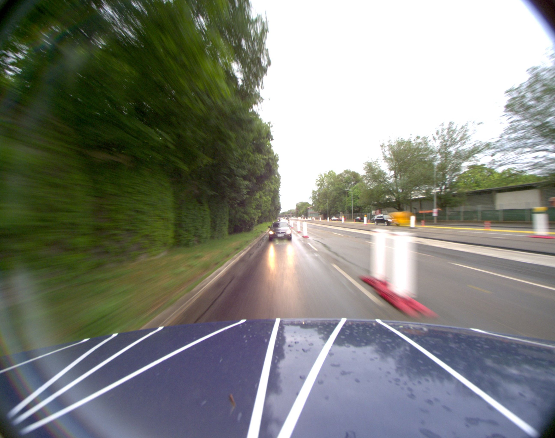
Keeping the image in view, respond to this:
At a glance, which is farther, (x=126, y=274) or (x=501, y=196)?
(x=501, y=196)

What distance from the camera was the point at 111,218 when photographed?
6572 mm

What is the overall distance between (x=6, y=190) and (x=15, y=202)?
46.7 inches

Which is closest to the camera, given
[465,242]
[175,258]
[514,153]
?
[175,258]

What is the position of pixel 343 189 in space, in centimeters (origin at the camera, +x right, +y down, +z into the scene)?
(2616, -1289, 7875)

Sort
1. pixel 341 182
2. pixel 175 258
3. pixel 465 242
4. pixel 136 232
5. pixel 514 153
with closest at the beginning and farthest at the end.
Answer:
pixel 136 232
pixel 175 258
pixel 465 242
pixel 514 153
pixel 341 182

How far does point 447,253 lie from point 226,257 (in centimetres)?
986

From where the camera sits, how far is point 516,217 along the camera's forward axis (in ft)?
72.9

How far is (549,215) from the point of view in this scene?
1944cm

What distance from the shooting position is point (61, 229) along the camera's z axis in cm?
429

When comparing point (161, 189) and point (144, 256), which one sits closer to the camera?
point (144, 256)

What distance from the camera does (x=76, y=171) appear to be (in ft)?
17.1

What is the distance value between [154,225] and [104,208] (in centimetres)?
176

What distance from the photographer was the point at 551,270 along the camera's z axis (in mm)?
5798

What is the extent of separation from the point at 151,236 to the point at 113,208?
1658 mm

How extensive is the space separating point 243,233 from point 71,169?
1791 cm

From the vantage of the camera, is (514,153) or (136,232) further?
(514,153)

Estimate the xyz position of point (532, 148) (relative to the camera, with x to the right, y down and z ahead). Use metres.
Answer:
(26.60, -7.57, 20.39)

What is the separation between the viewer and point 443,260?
24.4 feet

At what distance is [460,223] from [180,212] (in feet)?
120

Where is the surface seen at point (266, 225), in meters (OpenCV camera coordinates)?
(-2.36, 0.76, 38.44)

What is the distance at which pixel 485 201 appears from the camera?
35963mm

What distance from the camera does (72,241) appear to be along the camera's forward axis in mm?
4787
